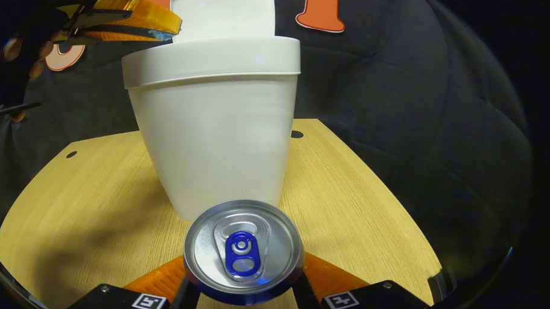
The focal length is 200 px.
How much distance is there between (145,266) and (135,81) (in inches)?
8.88

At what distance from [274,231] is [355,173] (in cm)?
29.4

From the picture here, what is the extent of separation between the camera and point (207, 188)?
0.194m

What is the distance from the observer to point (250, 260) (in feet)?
0.235

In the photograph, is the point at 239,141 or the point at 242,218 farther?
the point at 239,141

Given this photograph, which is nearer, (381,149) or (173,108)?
(173,108)

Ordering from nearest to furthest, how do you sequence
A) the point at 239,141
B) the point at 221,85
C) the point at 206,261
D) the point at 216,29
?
the point at 206,261
the point at 221,85
the point at 239,141
the point at 216,29

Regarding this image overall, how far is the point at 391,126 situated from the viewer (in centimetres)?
55.4

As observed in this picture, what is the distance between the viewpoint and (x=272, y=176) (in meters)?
0.212

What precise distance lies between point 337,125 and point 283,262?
636 millimetres

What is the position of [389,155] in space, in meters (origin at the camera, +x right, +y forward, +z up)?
(0.403, 0.580, 0.005)

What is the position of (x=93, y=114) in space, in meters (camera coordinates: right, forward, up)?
(-0.599, 0.418, 0.178)

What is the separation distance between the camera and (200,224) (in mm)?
83

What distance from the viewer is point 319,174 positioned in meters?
0.326

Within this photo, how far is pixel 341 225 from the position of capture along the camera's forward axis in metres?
0.226

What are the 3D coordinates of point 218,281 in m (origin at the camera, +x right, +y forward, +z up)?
(-0.022, 0.063, -0.062)

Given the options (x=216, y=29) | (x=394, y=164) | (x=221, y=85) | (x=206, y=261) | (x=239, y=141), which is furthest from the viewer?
(x=394, y=164)

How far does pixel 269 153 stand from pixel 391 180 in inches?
23.25

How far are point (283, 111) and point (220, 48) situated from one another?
0.084m

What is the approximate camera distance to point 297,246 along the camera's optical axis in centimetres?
8.3

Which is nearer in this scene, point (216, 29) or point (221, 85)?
point (221, 85)

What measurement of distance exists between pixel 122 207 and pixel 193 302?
25.0 centimetres

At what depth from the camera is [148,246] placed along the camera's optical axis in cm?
17.2
